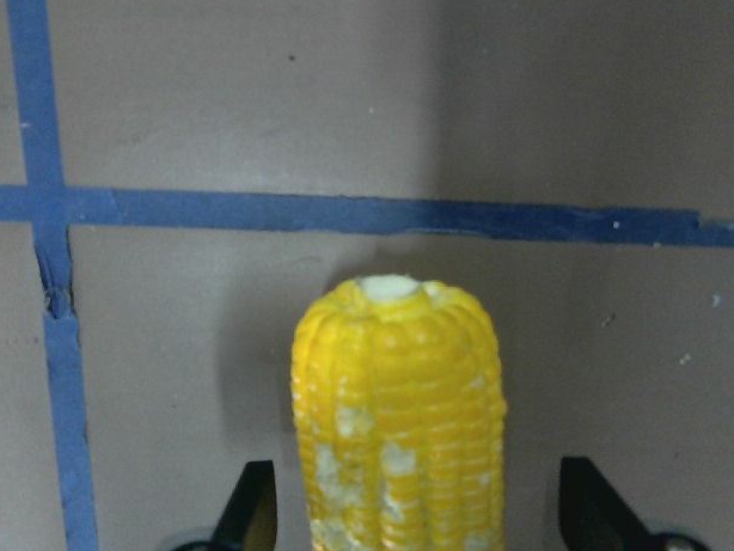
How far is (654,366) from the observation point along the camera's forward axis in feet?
0.528

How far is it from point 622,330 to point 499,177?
0.058m

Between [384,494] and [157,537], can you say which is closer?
[384,494]

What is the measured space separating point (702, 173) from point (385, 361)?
0.336ft

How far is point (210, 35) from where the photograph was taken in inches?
5.46

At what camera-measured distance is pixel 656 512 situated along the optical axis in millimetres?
173

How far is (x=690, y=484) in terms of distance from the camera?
17.1 cm

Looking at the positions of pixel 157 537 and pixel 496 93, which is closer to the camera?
pixel 496 93

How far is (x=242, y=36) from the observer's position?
5.46 inches

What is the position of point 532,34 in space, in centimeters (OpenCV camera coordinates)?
(4.1, -6.0, 13.9)

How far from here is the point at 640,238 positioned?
0.497 feet

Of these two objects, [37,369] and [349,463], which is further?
[37,369]

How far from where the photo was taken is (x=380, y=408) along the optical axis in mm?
112

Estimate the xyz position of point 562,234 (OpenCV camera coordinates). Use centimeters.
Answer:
(5.3, -1.1, 15.1)

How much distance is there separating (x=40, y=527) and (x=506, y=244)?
0.168 m

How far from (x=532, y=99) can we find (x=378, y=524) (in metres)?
0.109

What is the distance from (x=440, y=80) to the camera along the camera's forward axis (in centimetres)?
14.2

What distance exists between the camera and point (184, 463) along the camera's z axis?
6.62 inches

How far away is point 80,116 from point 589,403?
0.162 m

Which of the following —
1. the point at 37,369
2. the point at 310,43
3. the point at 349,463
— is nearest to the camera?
the point at 349,463

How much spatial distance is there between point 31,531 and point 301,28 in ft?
0.563

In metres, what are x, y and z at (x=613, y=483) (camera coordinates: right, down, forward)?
(0.077, 0.065, 0.170)

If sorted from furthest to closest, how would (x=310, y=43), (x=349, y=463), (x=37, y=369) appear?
1. (x=37, y=369)
2. (x=310, y=43)
3. (x=349, y=463)
